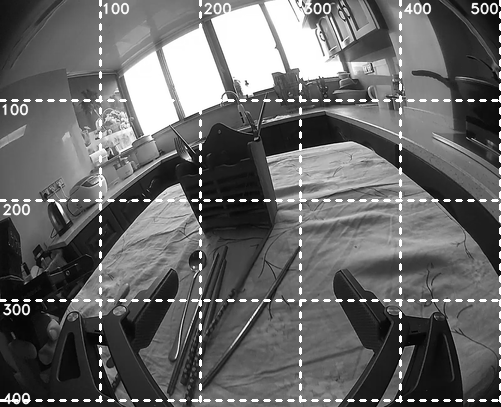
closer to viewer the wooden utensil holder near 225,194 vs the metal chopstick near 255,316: The metal chopstick.
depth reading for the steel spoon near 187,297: 222 mm.
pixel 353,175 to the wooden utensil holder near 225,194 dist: 262 mm.
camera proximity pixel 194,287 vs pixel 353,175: Pixel 194,287.
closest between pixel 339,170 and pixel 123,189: Pixel 339,170.
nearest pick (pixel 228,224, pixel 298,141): Pixel 228,224.
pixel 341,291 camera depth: 96 mm.
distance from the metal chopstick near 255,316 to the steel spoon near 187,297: 97 mm.
